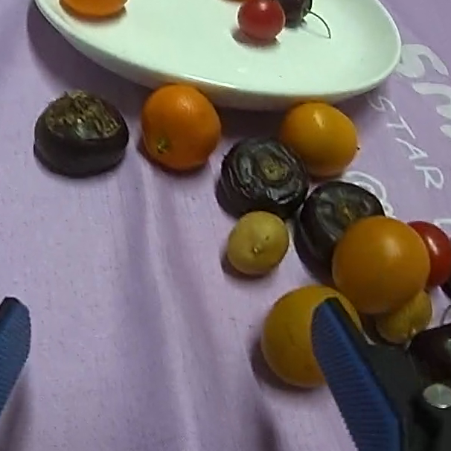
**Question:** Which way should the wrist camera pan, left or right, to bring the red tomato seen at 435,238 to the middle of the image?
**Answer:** right

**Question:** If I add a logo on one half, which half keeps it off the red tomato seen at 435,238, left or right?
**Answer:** left

